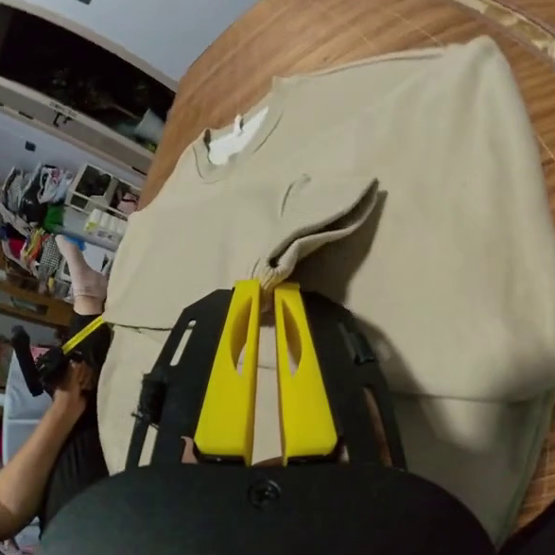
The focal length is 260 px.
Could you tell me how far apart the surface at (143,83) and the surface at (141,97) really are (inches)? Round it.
Around 7 in.
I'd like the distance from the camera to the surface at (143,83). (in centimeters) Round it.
Approximately 232 cm.
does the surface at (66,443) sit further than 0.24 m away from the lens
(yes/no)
yes
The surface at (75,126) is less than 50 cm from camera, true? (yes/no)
no
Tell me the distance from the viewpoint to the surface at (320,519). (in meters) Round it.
0.04 m, roughly.
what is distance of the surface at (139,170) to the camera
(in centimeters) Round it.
Maybe 212 cm.
